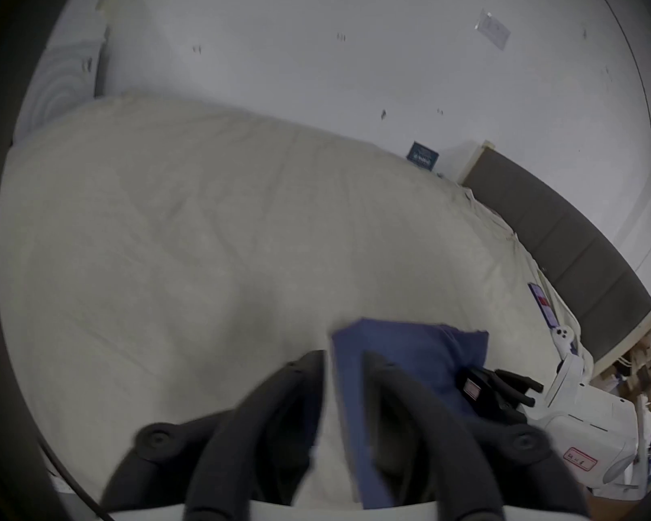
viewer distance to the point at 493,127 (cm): 93
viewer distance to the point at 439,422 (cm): 5
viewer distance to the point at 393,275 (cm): 34
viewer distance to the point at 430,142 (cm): 103
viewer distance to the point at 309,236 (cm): 33
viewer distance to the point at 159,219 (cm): 25
